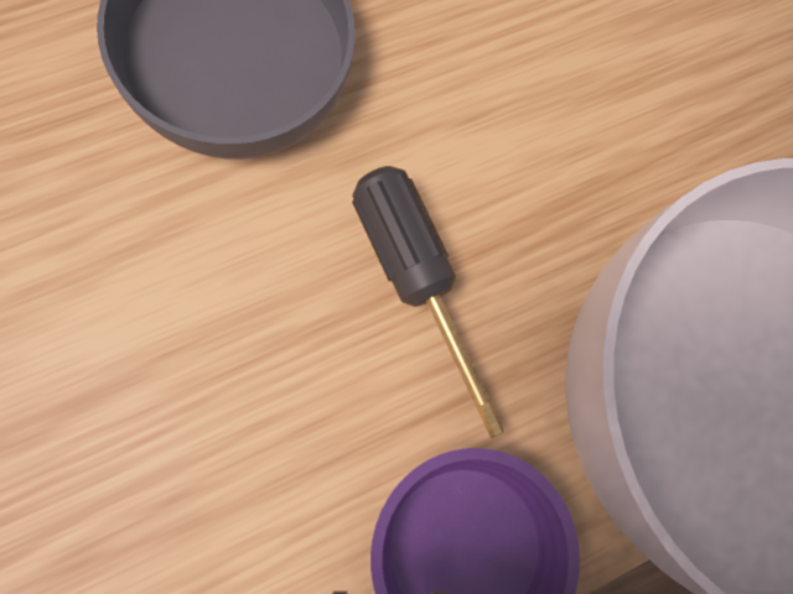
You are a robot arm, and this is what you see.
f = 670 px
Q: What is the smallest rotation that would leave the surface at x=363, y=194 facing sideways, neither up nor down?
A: 37°
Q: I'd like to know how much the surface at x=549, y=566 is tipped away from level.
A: 75°
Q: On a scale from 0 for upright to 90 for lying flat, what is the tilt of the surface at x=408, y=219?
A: 82°
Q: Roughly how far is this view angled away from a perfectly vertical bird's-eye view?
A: 13°
